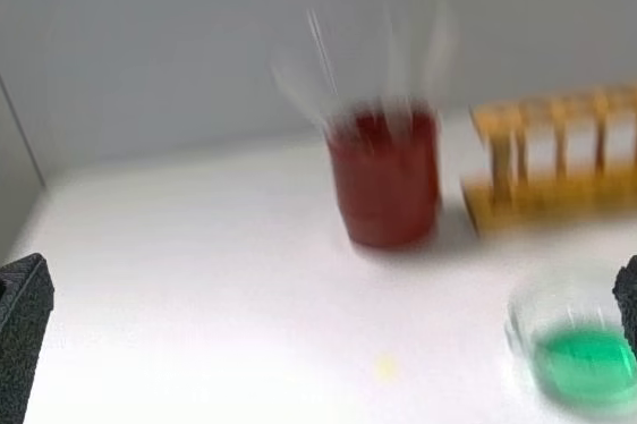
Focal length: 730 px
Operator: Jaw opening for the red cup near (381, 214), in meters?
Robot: Approximately 0.073 m
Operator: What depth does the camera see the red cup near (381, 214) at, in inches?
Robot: Approximately 20.7 in
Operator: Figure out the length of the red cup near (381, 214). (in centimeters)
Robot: Approximately 10.8 cm
